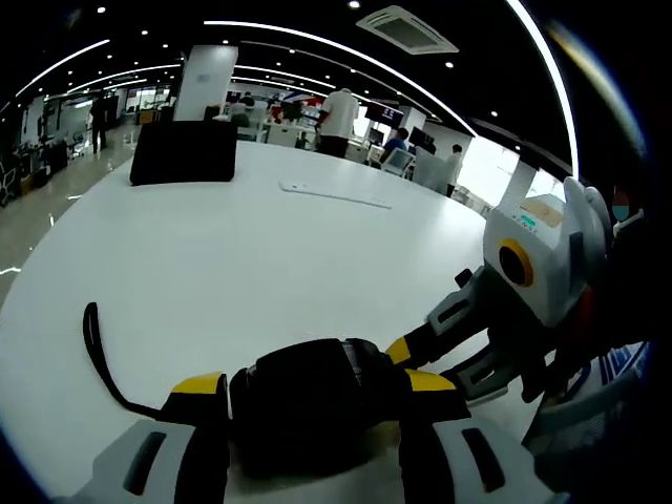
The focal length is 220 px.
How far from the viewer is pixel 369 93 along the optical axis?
5.06 m

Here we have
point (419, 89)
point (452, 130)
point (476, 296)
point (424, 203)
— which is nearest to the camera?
point (476, 296)

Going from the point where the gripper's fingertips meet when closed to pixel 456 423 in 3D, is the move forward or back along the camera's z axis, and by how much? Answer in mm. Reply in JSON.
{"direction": "back", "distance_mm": 65}

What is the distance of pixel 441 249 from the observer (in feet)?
1.50

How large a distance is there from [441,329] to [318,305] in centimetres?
11.9

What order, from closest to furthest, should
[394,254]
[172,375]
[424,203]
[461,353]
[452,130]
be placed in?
[172,375] < [461,353] < [394,254] < [424,203] < [452,130]

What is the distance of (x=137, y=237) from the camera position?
201mm

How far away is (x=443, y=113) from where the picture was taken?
4222 millimetres

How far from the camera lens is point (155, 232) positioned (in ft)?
0.72

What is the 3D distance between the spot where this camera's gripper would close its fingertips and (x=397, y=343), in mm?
72

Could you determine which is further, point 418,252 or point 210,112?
point 210,112

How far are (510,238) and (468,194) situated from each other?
5.67 m

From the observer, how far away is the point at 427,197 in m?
0.94

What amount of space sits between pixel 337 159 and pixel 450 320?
3.066ft

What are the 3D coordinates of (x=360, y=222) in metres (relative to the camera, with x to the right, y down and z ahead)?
(0.071, -0.083, 0.414)

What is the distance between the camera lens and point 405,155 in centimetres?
240.2

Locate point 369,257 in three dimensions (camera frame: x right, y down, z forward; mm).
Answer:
(66, -12, 320)

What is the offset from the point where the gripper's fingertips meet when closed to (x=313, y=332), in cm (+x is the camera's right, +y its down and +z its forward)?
(-1.2, 0.0, 7.6)

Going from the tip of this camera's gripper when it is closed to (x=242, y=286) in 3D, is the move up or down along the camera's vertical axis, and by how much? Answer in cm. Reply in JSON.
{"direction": "up", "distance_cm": 3.9}

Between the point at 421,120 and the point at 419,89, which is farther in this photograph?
the point at 421,120

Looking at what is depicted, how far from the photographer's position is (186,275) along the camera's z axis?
19.2 cm

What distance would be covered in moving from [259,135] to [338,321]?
2884 mm

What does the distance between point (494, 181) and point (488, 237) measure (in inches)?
230.11

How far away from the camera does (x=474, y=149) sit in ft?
13.88

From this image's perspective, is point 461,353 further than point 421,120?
No

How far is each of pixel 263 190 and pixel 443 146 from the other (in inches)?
258.90

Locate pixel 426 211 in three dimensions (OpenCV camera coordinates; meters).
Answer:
(0.357, -0.187, 0.696)
